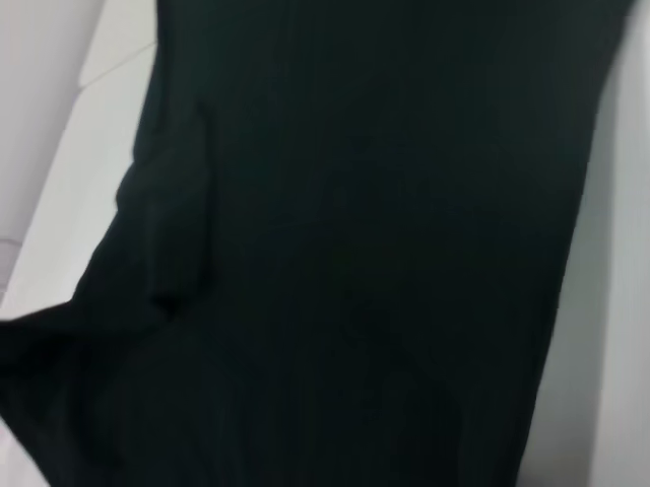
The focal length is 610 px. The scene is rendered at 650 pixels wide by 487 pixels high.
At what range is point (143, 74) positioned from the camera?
0.636m

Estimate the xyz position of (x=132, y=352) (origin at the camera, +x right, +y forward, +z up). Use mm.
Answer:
(-140, 436, -75)

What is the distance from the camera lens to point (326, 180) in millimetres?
344

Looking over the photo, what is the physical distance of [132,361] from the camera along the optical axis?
43.1 centimetres

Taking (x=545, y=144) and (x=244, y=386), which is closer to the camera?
(x=545, y=144)

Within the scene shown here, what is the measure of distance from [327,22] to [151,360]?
0.820ft

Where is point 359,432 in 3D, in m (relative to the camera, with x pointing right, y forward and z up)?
(0.012, 0.268, -0.081)

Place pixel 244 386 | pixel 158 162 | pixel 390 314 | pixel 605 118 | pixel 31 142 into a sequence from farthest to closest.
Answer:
pixel 31 142 → pixel 158 162 → pixel 244 386 → pixel 390 314 → pixel 605 118

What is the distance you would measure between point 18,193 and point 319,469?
27.57 inches

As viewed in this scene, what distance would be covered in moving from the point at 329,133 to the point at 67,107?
0.626 m

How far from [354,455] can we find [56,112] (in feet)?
2.445

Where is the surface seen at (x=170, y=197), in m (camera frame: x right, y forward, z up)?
(-0.124, 0.474, 0.038)

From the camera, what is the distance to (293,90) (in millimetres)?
402

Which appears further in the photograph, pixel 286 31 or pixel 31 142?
pixel 31 142

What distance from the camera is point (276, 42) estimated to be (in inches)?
17.34

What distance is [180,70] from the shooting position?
551 millimetres

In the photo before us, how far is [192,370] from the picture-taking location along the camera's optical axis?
373 millimetres

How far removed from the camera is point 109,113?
676mm

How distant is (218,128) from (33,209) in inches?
19.32

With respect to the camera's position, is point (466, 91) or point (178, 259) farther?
point (178, 259)

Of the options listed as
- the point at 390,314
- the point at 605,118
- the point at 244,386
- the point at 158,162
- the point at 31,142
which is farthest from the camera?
the point at 31,142

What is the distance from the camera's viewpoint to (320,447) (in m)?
0.280

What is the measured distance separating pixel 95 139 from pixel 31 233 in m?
0.154
